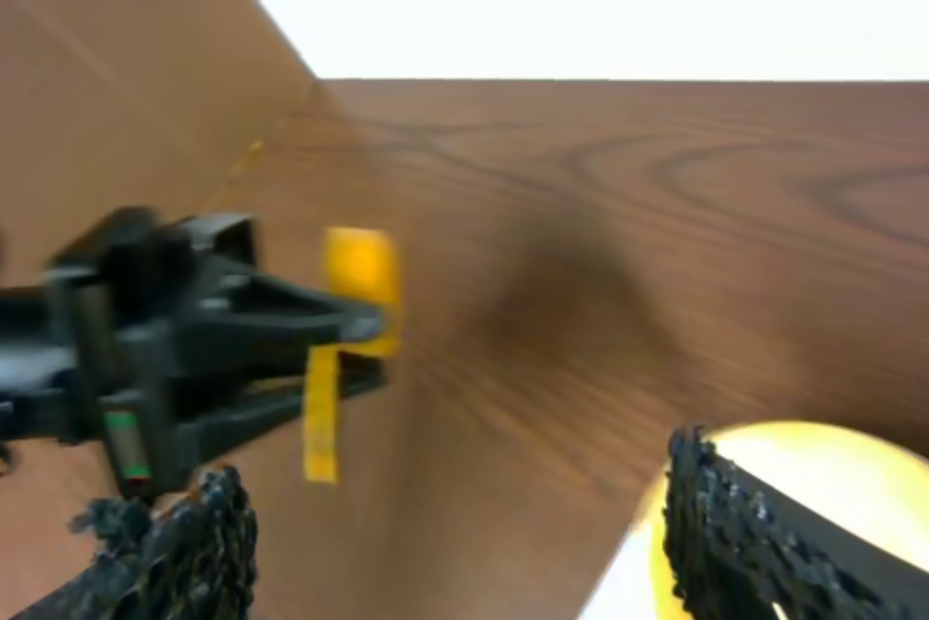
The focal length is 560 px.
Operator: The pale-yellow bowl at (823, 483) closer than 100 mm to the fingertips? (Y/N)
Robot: N
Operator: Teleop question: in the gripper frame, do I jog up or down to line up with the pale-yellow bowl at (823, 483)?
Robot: down
